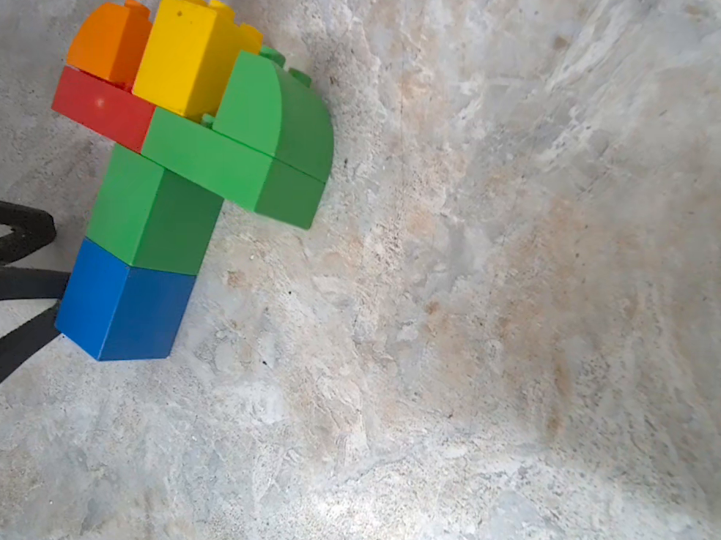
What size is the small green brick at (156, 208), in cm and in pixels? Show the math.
Physical span ≈ 3.9 cm
Edge pixels: (136, 266), (169, 171)
Span in pixels = √((169 − 136)² + (266 − 171)²) = 101 px
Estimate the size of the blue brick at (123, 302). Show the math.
Physical span ≈ 3.9 cm
Edge pixels: (103, 360), (136, 267)
Span in pixels = √((136 − 103)² + (360 − 267)²) = 99 px
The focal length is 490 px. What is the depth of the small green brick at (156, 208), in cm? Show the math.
Distance from the camera = focal length × physical span / span in pixels = 490 × 3.9 / 101 = 18.9 cm
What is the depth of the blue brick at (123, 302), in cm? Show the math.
Distance from the camera = focal length × physical span / span in pixels = 490 × 3.9 / 99 = 19.3 cm
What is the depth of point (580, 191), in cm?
16.4
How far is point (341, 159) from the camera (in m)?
0.201
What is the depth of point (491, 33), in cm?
18.0
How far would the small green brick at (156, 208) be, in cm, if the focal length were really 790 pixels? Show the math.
Distance from the camera = focal length × physical span / span in pixels = 790 × 3.9 / 101 = 30.5 cm
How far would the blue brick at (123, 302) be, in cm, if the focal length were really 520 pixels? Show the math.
Distance from the camera = focal length × physical span / span in pixels = 520 × 3.9 / 99 = 20.5 cm
